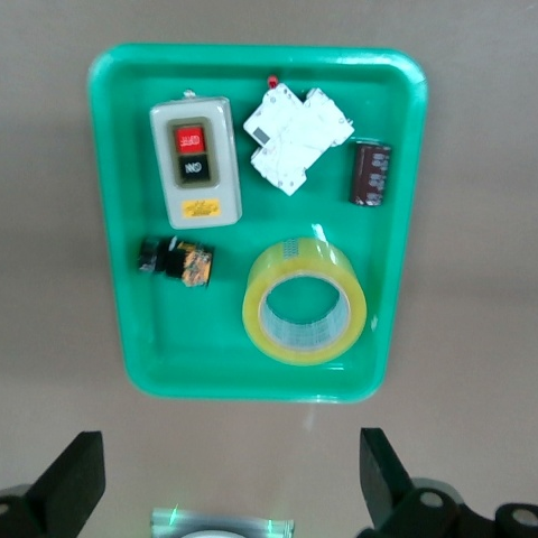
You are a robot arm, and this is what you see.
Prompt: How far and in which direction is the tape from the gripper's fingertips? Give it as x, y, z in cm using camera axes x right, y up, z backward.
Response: (5.4, 3.4, -27.6)

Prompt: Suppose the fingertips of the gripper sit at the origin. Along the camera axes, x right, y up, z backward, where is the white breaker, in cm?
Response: (3.3, 16.8, -17.5)

